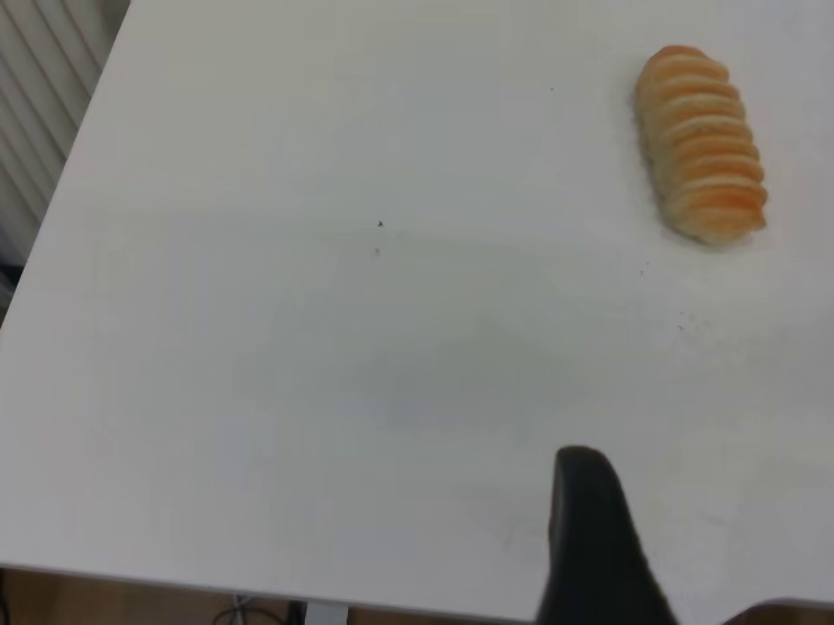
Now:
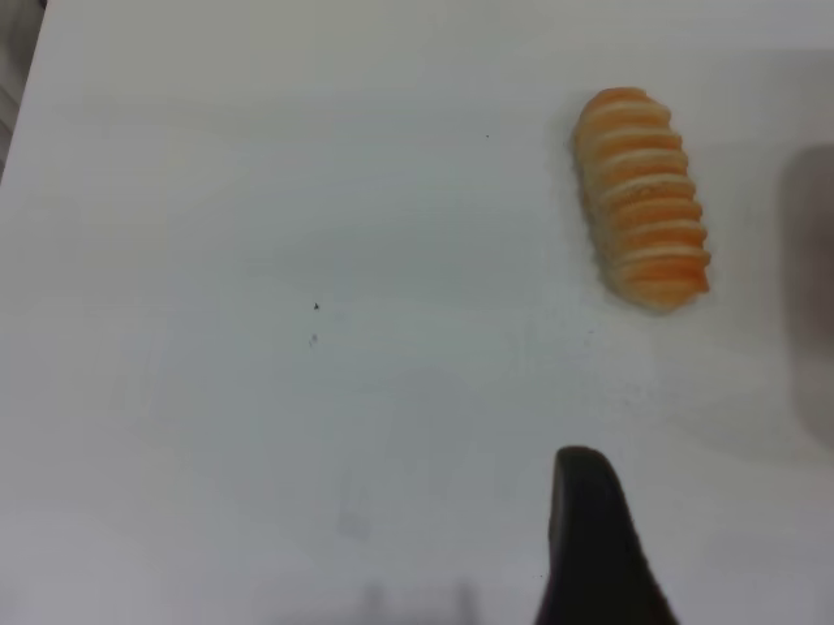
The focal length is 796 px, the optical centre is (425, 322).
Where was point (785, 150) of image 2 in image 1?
out of view
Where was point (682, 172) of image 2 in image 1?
[740, 119]
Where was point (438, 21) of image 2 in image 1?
out of view
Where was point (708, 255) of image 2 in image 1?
[765, 192]
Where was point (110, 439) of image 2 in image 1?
[178, 330]
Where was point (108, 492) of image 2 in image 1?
[173, 377]
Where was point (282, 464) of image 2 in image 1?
[341, 362]
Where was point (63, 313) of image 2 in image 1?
[142, 218]
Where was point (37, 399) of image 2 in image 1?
[112, 290]
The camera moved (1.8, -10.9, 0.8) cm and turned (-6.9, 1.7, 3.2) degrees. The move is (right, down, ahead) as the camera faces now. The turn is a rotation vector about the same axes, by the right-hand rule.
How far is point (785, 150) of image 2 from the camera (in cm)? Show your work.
In image 1: out of view, so can't triangulate
Estimated depth ≈ 53.1 cm
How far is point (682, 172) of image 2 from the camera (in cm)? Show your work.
In image 1: (740, 119)
Lens distortion: small
Without the rotation = (740, 119) rotated by (6.9, -1.7, -3.2) degrees = (710, -1)
Disparity in y = -1 - 172 = -173 px
Pixels from centre = -1 - 322 = -323 px
Depth = (focal length * move down - pixels from centre * move ahead) / disparity = (796 * (-10.9) - (-323) * 0.8) / (-173) = (-8676.4 - (-258.4)) / (-173) = -8418 / (-173) = 48.7 cm
